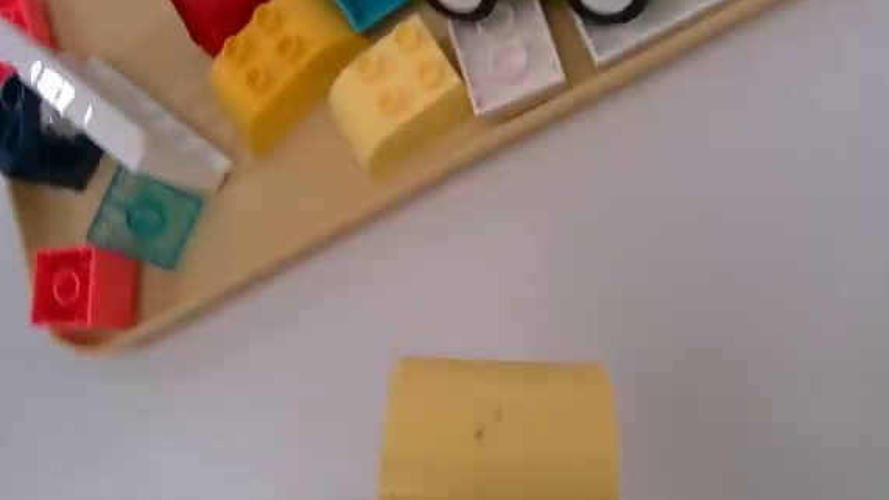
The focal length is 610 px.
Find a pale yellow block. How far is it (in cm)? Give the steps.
Pixel: (399, 97)
Edges: (343, 130), (447, 61)
Size in pixels = √((447 - 343)² + (130 - 61)²) = 125 px
True size ≈ 4.4 cm
Depth = focal length · true size / size in pixels = 610 · 4.4 / 125 = 21.5 cm
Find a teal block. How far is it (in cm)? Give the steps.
Pixel: (147, 217)
Edges: (101, 202), (186, 237)
Size in pixels = √((186 - 101)² + (237 - 202)²) = 92 px
True size ≈ 3.6 cm
Depth = focal length · true size / size in pixels = 610 · 3.6 / 92 = 23.9 cm
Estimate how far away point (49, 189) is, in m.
0.27
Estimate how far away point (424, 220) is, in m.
0.22
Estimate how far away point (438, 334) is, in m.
0.21
